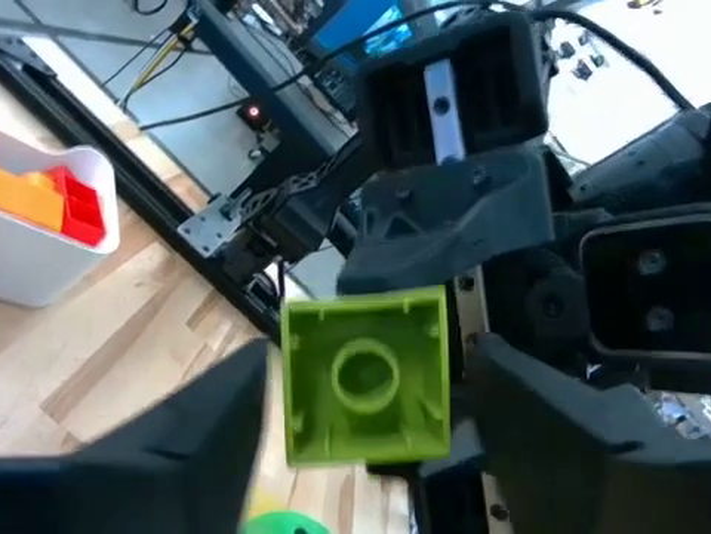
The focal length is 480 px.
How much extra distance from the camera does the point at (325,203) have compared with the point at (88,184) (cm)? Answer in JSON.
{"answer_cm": 14.6}
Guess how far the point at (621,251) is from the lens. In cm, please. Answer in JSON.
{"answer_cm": 16.3}
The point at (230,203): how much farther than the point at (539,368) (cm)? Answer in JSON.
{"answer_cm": 61.0}
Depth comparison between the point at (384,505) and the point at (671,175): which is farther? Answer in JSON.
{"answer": "point at (384,505)"}
